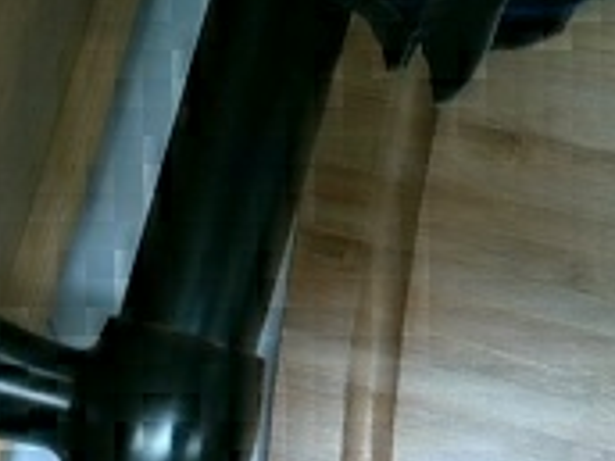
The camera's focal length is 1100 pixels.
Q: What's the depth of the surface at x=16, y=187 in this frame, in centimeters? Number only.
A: 20.6
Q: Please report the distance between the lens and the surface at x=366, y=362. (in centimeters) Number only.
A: 21.5
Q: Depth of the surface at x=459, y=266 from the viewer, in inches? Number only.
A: 8.6
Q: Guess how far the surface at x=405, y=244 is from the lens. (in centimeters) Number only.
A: 21.8
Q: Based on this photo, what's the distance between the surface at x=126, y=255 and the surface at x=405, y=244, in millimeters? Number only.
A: 57
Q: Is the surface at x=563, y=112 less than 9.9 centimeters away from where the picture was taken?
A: no
